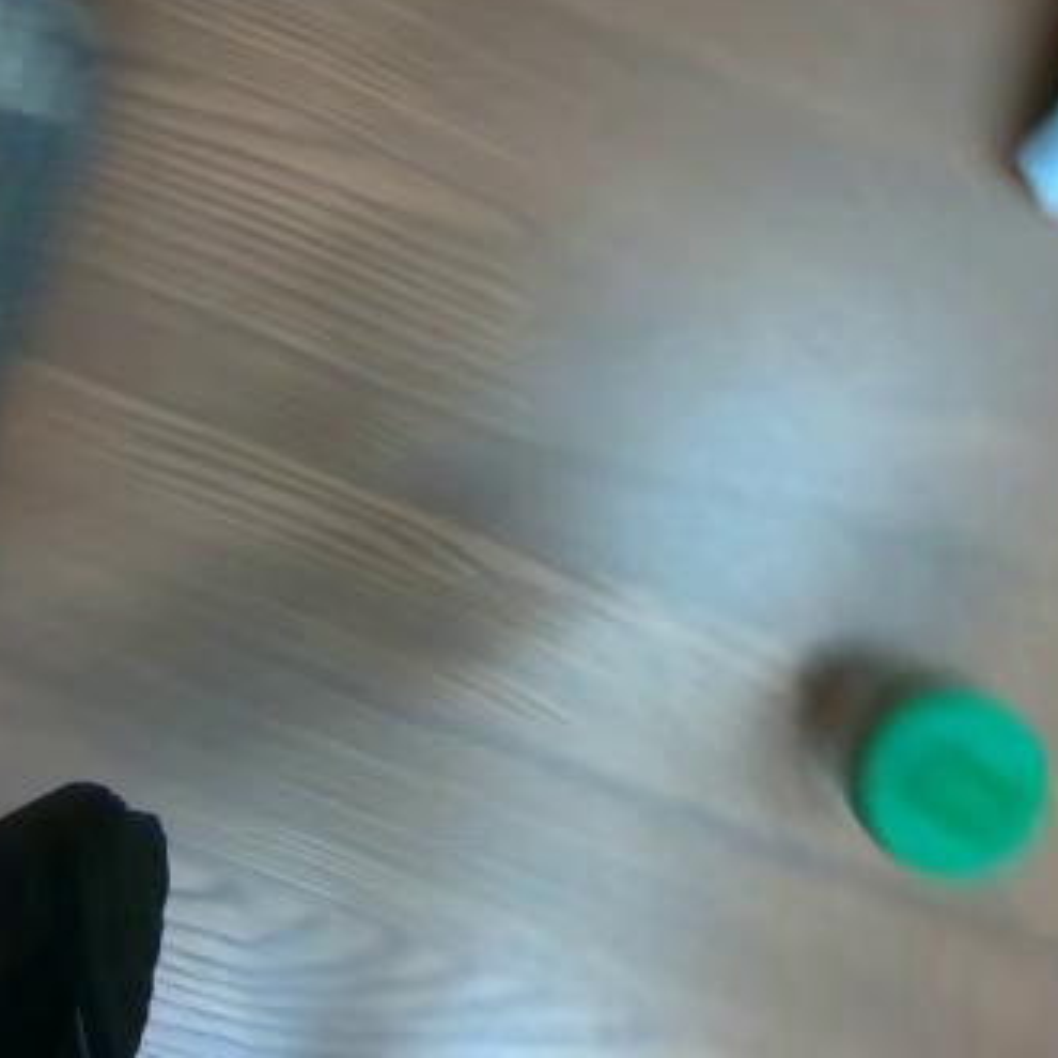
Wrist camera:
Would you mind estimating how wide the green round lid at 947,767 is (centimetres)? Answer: The width of the green round lid at 947,767 is 6.5cm.
